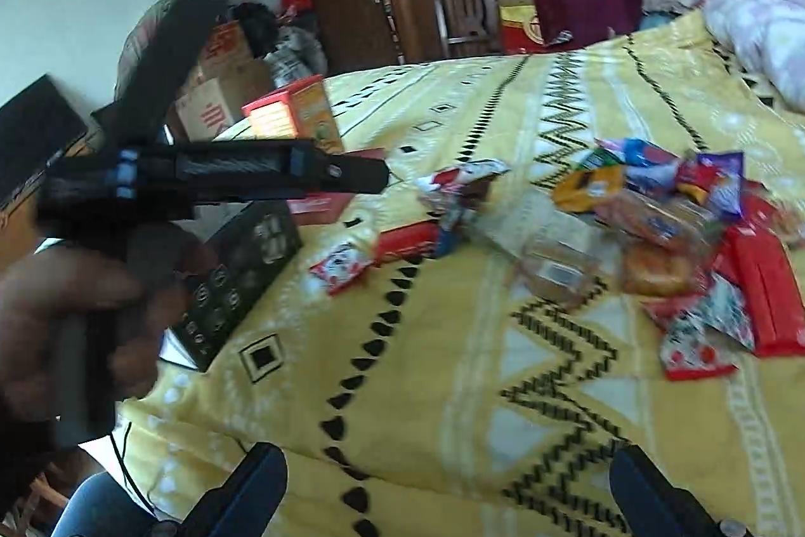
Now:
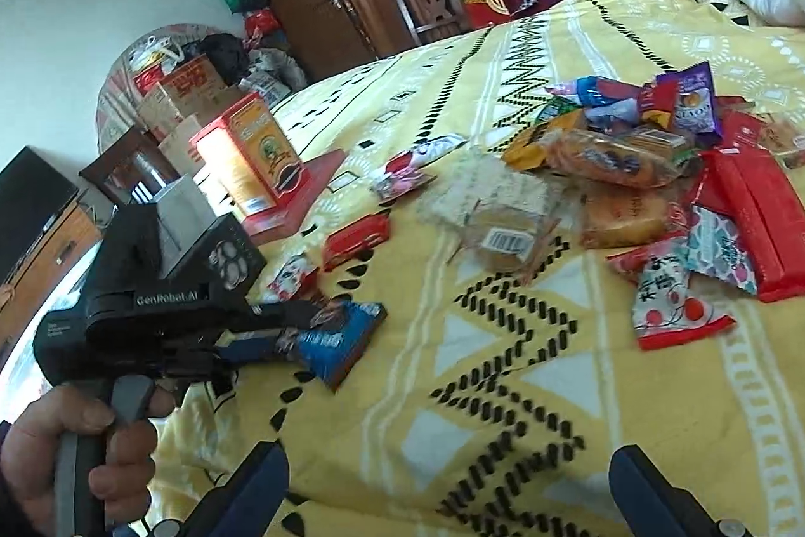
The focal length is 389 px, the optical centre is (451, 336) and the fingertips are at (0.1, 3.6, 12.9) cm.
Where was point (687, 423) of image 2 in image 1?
[700, 439]
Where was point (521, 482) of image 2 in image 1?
[578, 471]
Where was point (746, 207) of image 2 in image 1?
[753, 280]
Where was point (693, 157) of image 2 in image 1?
[717, 231]
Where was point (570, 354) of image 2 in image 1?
[612, 376]
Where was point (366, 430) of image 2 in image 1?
[448, 417]
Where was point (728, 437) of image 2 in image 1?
[730, 453]
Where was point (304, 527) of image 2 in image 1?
[368, 501]
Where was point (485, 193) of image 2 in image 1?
[536, 227]
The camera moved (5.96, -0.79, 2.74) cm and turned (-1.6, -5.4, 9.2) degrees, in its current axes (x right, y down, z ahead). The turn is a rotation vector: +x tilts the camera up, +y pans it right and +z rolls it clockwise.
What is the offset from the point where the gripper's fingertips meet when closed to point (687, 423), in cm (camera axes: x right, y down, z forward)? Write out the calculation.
Same point in image 1: (700, 439)
Lens distortion: too large to triangulate
Depth ≈ 12.6 cm
Right of the camera ≈ 9.1 cm
Down from the camera ≈ 3.3 cm
Offset = (right, down, depth) − fingertips = (9.1, 3.3, 12.6) − (0.1, 3.6, 12.9) = (9.0, -0.3, -0.3) cm
Is that point where the fingertips would close? no
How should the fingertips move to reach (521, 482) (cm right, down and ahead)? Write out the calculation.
Same point in image 1: (578, 471)
Lens distortion: too large to triangulate
Depth ≈ 14.0 cm
Right of the camera ≈ 2.7 cm
Down from the camera ≈ 5.6 cm
Offset = (right, down, depth) − fingertips = (2.7, 5.6, 14.0) − (0.1, 3.6, 12.9) = (2.6, 2.0, 1.1) cm
Is that point where the fingertips would close? no
